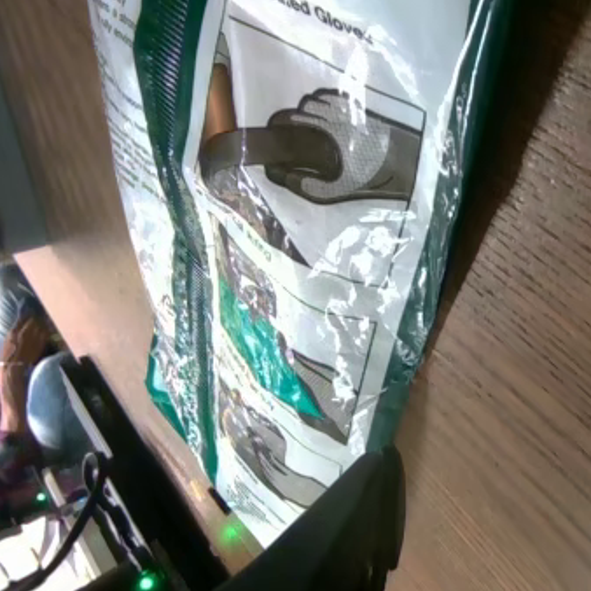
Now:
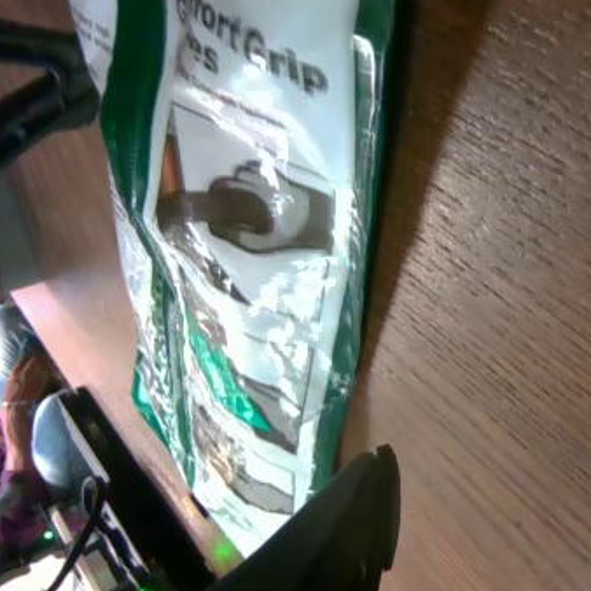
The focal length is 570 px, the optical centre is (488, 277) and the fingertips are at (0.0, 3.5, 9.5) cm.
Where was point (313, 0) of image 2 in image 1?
out of view
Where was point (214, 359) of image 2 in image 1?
[257, 332]
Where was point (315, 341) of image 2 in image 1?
[380, 313]
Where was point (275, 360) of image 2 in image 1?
[332, 334]
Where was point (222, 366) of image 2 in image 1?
[268, 340]
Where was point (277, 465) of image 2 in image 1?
[323, 457]
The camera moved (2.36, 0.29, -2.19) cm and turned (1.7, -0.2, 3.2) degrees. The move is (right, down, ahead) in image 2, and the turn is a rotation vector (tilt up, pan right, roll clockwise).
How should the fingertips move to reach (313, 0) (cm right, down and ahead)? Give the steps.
Match in image 1: out of view, so can't triangulate
Estimated depth ≈ 8.8 cm
Right of the camera = (x - centre x) * depth / focal length = (313 - 488) * 8.8 / 570 = -2.7 cm
Down from the camera = (y - centre y) * depth / focal length = (0 - 277) * 8.8 / 570 = -4.3 cm
Offset = (right, down, depth) - fingertips = (-2.7, -4.3, 8.8) - (0.0, 3.5, 9.5) = (-2.7, -7.8, -0.7) cm
Between the fingers? no
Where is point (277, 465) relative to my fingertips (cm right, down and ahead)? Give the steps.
Match in image 1: (323, 457)
Lens distortion: small
Corrected for the turn = (323, 457) rotated by (-1.7, 0.2, -3.2) degrees = (334, 485)
Disparity in x = 334 - 277 = 57 px
Pixels from centre = 334 - 488 = -154 px
Depth = (focal length * move right - pixels from centre * move ahead) / disparity = (570 * 2.36 - (-154) * (-2.19)) / 57 = (1345.2 - 337.26) / 57 = 1007.94 / 57 = 17.7 cm
Right of the camera = (x - centre x) * depth / focal length = (277 - 488) * 17.7 / 570 = -6.6 cm
Down from the camera = (y - centre y) * depth / focal length = (465 - 277) * 17.7 / 570 = 5.8 cm
Offset = (right, down, depth) - fingertips = (-6.6, 5.8, 17.7) - (0.0, 3.5, 9.5) = (-6.6, 2.3, 8.2) cm
Between the fingers? no
